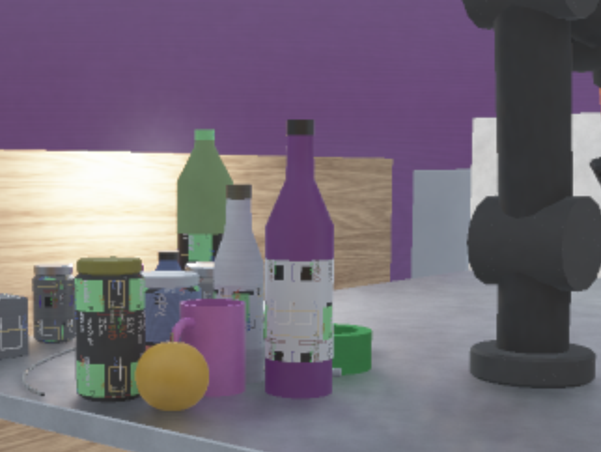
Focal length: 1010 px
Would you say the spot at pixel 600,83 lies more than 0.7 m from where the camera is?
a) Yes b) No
a
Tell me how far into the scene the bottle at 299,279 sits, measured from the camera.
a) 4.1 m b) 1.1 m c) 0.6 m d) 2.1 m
b
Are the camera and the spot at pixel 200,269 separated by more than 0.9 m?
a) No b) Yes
b
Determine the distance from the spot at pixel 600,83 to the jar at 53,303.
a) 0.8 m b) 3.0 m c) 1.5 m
a
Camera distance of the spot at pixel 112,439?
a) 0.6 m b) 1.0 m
b
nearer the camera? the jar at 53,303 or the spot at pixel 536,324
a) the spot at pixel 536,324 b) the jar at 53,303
a
